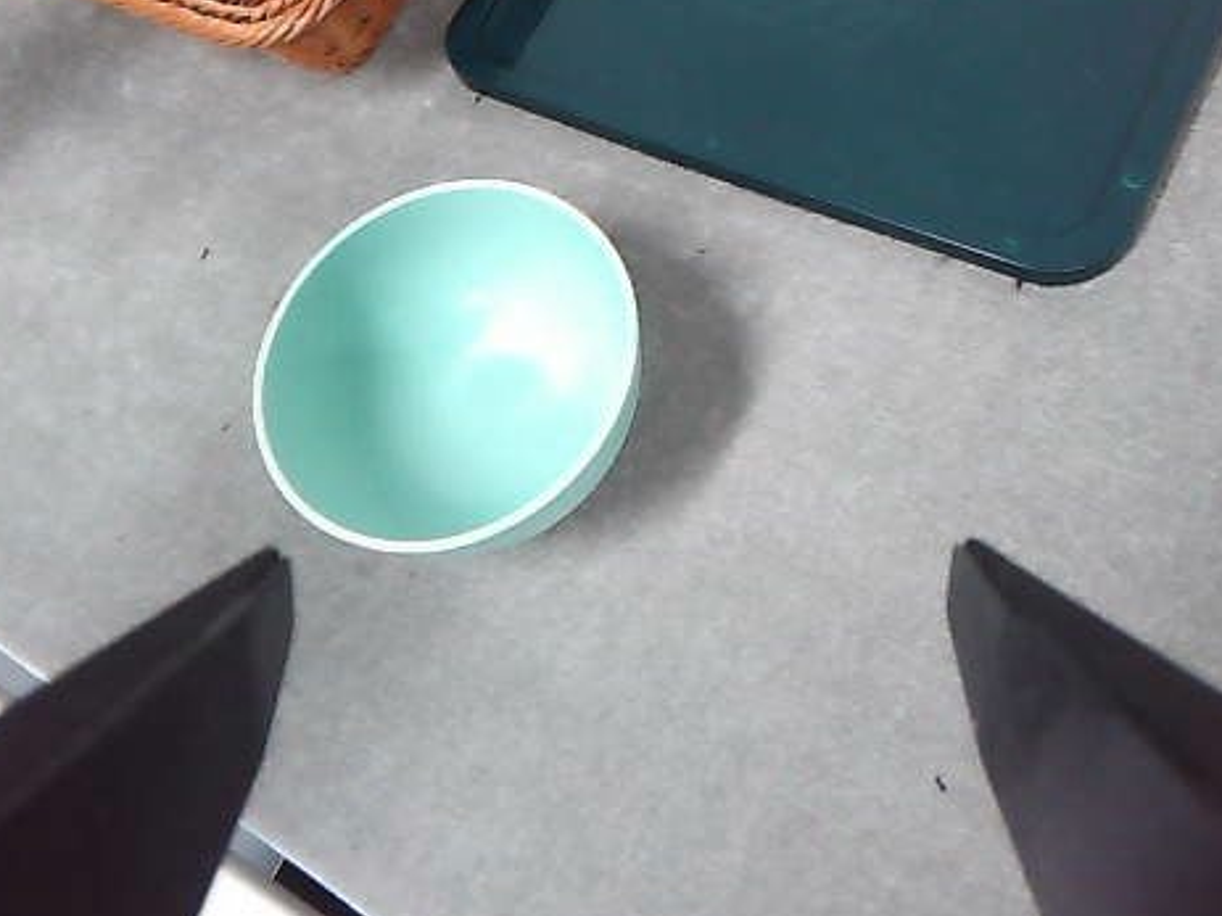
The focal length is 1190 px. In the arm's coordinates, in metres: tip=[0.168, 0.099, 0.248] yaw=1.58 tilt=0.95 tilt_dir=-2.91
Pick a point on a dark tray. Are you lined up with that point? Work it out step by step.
Dark tray: pixel (861, 22)
Where the gripper would land, going straight down: (876, 853)
Gap right in the image ~ 0.025 m
Gap up in the image ~ 0.272 m
Image right, in the arm's axes = (cos(yaw), sin(yaw)) = (cos(1.58), sin(1.58)) = (-0.009, 1.000)
Image up, in the arm's axes = (-sin(yaw), cos(yaw)) = (-1.000, -0.009)
Move = gap right * image right + gap up * image up = 0.025 * (-0.009, 1.000) + 0.272 * (-1.000, -0.009) = (-0.272, 0.023) m
New position = tip + move = (0.168, 0.099) + (-0.272, 0.023) = (-0.104, 0.122) m
Distance to move = sqrt((-0.272)**2 + 0.023**2) = 0.273 m
Lined up (within 0.02 m)? 0.273 >= 0.02, so no
